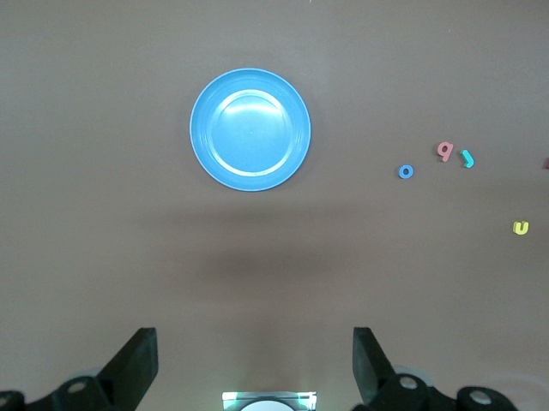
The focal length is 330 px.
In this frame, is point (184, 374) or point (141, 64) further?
point (184, 374)

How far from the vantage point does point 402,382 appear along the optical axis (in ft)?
0.340

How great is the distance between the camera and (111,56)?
533mm

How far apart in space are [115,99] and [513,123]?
68.6cm

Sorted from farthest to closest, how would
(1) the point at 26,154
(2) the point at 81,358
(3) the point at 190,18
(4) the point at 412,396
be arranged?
(2) the point at 81,358
(1) the point at 26,154
(3) the point at 190,18
(4) the point at 412,396

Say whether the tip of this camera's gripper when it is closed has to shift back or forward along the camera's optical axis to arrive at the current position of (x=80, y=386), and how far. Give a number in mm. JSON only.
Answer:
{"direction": "back", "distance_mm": 61}

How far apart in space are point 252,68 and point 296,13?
11.5 centimetres

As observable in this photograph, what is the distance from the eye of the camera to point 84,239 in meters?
0.599

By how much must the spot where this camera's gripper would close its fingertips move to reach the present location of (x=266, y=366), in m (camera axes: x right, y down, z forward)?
(-0.012, 0.256, 0.506)

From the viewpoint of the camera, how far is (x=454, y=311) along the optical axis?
0.656 m

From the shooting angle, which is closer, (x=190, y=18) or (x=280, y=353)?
(x=190, y=18)

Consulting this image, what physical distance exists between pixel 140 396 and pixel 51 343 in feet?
2.201

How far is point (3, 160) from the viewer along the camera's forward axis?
0.564m

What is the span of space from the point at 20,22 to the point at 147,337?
24.40 inches

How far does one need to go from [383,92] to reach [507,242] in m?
0.376

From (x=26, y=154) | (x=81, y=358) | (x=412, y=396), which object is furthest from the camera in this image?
(x=81, y=358)

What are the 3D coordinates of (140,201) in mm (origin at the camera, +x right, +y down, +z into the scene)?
(-242, -13, 587)

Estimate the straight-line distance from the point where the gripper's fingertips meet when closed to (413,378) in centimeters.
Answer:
8.1

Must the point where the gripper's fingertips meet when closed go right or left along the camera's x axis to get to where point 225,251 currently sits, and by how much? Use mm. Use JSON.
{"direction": "left", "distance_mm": 85}

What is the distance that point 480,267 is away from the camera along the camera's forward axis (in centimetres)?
63.8

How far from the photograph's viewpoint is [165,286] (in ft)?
2.046

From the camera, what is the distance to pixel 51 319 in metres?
0.633

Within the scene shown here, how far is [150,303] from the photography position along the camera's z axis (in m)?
0.631

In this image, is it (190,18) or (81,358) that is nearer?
(190,18)

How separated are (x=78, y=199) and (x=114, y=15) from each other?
12.17 inches

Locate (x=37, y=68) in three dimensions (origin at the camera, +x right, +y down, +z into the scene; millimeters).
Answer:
(-388, -229, 533)

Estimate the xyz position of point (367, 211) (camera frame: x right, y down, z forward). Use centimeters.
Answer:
(16.4, 0.3, 60.5)
